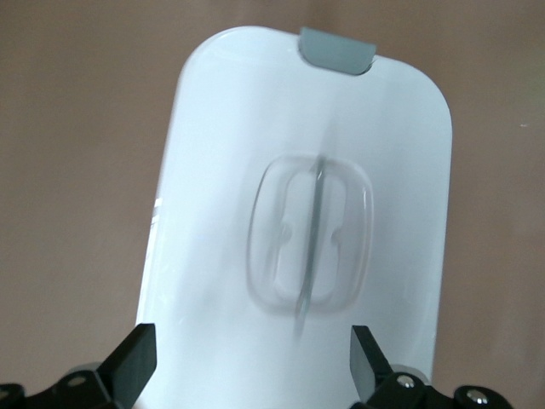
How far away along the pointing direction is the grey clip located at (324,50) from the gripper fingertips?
Around 14.7 centimeters forward.
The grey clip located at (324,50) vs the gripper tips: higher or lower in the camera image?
The grey clip located at (324,50) is higher in the camera image.
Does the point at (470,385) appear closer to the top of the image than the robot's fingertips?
No.
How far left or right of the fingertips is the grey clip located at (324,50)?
5.4 centimeters to the right, more or less.
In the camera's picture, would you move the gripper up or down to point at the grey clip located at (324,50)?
Shift up, then it points at the grey clip located at (324,50).
